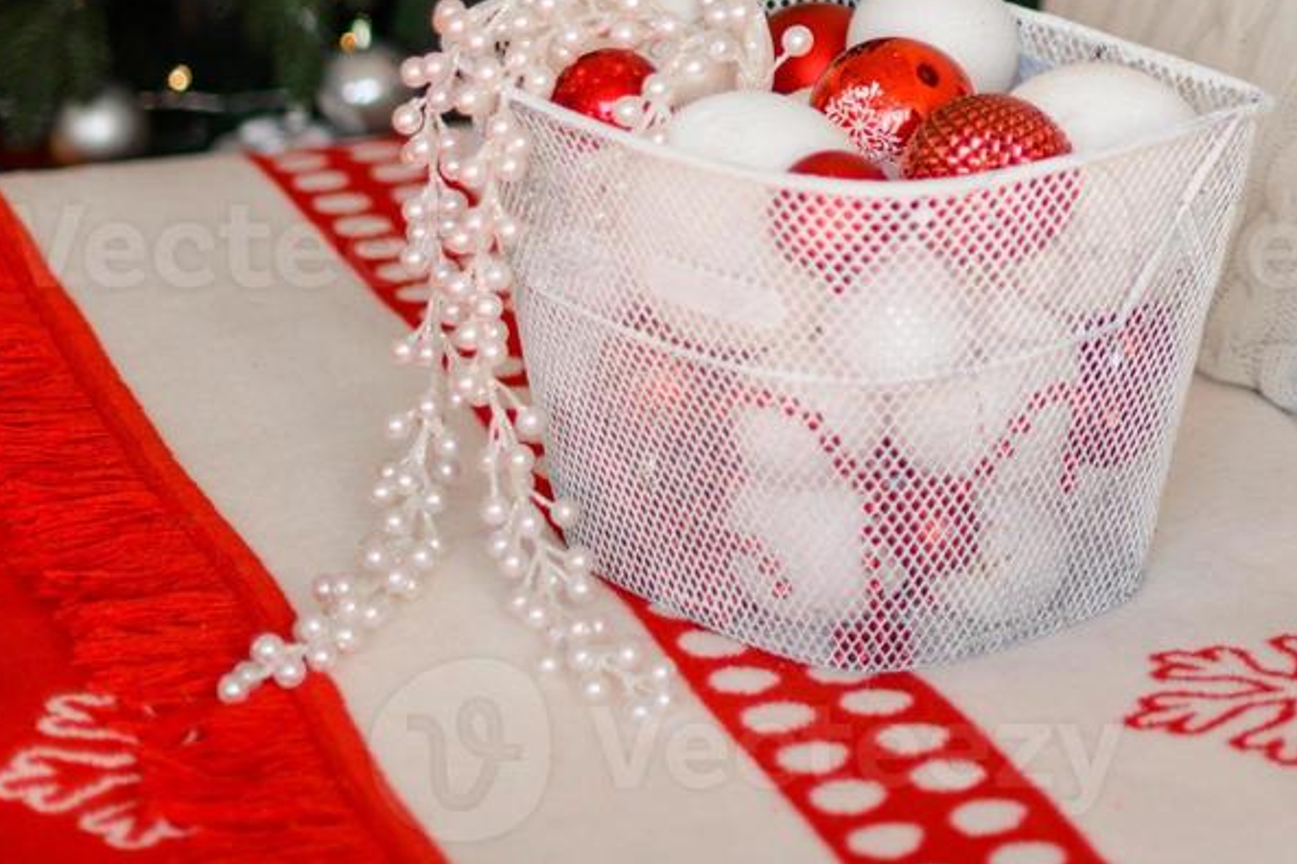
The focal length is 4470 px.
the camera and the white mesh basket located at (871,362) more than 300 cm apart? No.
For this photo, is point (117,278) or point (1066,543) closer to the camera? Point (1066,543) is the nearer one.
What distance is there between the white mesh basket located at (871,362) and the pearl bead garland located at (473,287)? About 23 cm.
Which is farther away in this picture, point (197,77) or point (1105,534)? The farther one is point (197,77).
